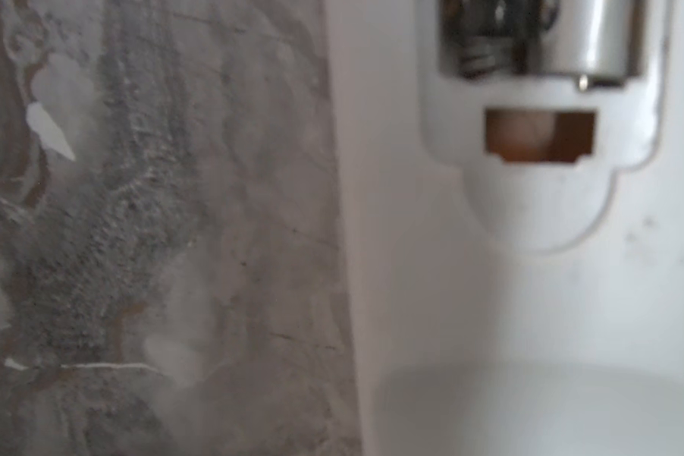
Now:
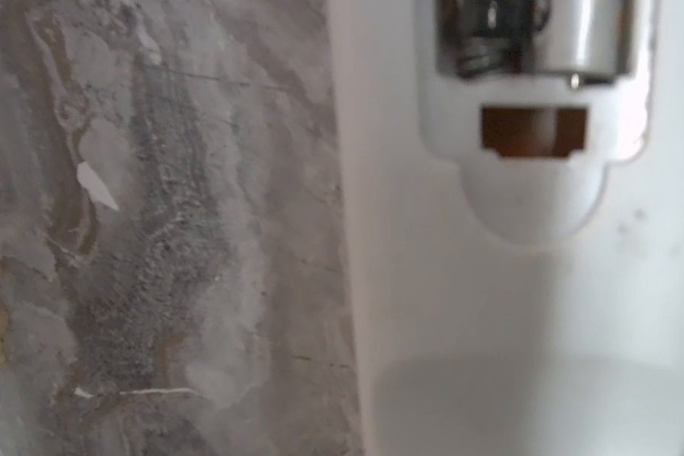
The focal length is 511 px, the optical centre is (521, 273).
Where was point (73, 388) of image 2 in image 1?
[3, 358]
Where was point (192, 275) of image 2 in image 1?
[161, 238]
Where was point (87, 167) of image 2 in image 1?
[40, 108]
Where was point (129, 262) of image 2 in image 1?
[84, 220]
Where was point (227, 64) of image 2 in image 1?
[221, 7]
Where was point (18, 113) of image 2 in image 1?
out of view
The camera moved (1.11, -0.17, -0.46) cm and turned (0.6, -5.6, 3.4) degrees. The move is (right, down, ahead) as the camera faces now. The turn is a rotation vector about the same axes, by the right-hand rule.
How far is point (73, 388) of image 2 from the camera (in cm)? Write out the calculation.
Same point in image 1: (3, 358)
Lens distortion: small, but non-square pixels can throw off triangulation
Depth by eye ≈ 14.6 cm
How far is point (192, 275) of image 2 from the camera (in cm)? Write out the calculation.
Same point in image 1: (161, 238)
Lens distortion: small
Without the rotation = (161, 238) rotated by (-0.6, 5.6, -3.4) degrees = (230, 264)
Disparity in x = 230 - 192 = 38 px
Pixels from centre = 230 - 521 = -291 px
Depth = (focal length · move right - pixels from centre · move ahead) / disparity = (511 · 1.11 - (-291) · (-0.46)) / 38 = (567.21 - 133.86) / 38 = 433.35 / 38 = 11.4 cm
